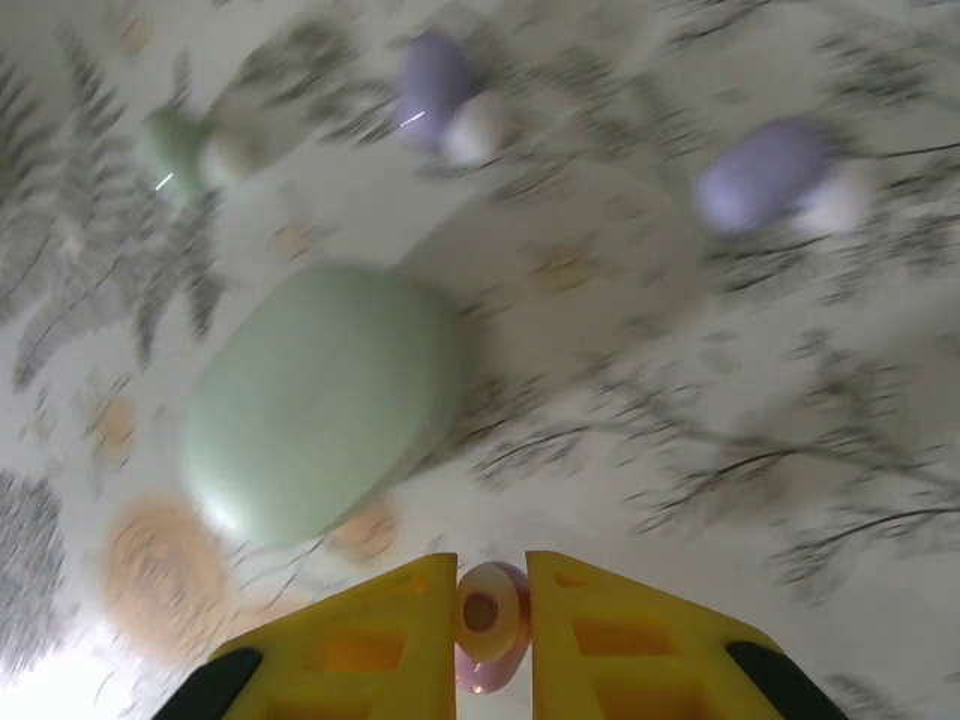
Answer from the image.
Question: At what distance from the camera does the small glossy pinkish earbud appear?
Options: 8.7 centimeters | 13.5 centimeters
Answer: 8.7 centimeters

Question: 1.7 centimeters of clearance, enough for the closed pale green pebble-shaped case?
Options: No | Yes
Answer: No

Question: what length is the closed pale green pebble-shaped case
Options: 12.1 centimeters | 6.2 centimeters
Answer: 6.2 centimeters

